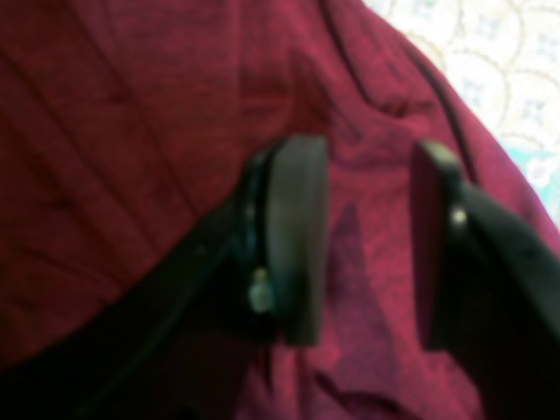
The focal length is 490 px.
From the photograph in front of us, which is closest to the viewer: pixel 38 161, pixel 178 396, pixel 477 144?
pixel 178 396

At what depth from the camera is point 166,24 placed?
172 millimetres

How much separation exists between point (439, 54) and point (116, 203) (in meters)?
0.131

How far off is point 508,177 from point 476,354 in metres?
0.122

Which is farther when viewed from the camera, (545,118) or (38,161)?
(545,118)

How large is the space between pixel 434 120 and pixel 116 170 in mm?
111

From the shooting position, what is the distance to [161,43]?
17.1 cm

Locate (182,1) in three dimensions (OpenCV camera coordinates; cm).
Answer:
(-3.2, -7.1, 17.2)

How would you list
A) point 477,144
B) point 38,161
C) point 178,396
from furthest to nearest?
point 477,144 > point 38,161 > point 178,396

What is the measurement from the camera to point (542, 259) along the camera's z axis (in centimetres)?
7.0

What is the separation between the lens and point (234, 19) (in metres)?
0.172

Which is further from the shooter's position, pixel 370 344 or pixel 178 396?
pixel 370 344

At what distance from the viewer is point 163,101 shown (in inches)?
6.62

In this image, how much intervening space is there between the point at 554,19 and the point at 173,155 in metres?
0.165

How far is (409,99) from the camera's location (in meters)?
0.176

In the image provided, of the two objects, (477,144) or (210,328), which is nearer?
(210,328)

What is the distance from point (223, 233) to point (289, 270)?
14 millimetres

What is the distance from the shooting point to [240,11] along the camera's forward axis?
0.567ft

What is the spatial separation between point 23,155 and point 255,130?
6.9 cm

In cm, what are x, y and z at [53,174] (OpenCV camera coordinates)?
(-6.5, -1.0, 15.4)

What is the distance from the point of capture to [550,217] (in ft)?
0.607

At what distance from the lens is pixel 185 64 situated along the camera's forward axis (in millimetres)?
171

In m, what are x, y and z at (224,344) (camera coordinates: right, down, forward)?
(-0.009, 0.023, 0.086)
